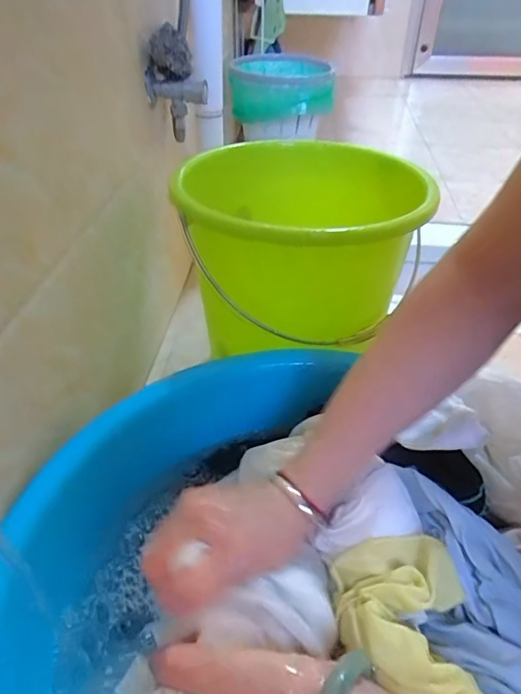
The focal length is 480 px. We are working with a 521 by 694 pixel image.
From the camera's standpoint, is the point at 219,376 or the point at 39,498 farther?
the point at 219,376

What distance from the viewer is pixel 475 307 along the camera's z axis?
329 mm

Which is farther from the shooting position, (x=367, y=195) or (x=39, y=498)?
(x=367, y=195)

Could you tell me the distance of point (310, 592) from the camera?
12.55 inches

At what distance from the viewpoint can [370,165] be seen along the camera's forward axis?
0.743m

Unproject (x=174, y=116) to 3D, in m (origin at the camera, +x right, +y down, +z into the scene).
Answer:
(-0.126, -0.337, 0.707)

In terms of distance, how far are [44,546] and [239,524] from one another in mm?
192

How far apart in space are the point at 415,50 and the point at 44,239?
2.312 metres

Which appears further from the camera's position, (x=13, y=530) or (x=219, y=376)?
(x=219, y=376)

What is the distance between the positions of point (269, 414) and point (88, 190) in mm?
305

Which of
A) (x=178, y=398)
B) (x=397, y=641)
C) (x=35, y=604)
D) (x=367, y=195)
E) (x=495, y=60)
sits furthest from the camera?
(x=495, y=60)

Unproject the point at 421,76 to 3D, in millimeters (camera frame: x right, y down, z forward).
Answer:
(741, -1248, 2227)

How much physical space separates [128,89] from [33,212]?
328 mm

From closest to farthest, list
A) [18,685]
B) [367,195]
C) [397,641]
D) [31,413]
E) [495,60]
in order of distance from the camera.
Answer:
[397,641], [18,685], [31,413], [367,195], [495,60]

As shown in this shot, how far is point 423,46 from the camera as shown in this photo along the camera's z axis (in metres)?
2.169

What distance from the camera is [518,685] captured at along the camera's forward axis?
0.264 meters

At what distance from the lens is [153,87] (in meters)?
0.674

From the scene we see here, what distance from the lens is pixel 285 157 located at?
0.703 m

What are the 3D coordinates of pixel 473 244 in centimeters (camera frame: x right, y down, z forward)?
(14.6, -7.1, 33.2)

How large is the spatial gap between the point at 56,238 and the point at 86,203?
0.076 meters

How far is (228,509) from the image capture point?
0.326 m

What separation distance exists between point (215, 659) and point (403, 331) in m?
0.240

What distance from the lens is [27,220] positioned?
0.388 metres
